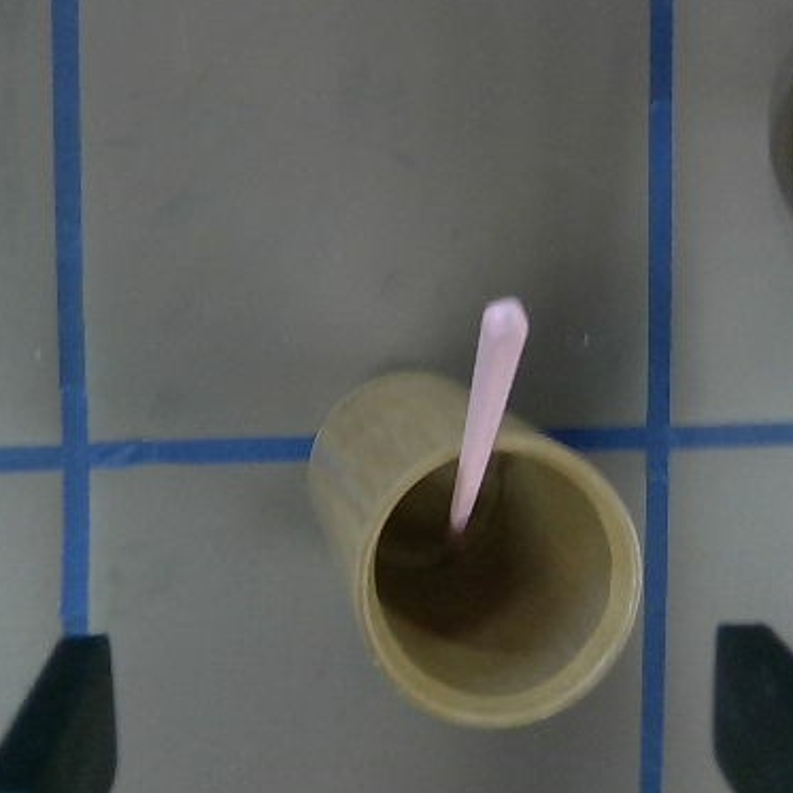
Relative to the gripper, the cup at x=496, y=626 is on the right.
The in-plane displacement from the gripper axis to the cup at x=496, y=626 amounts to 41 millimeters right and 71 millimeters down.
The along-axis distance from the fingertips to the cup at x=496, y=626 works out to 159 millimeters.
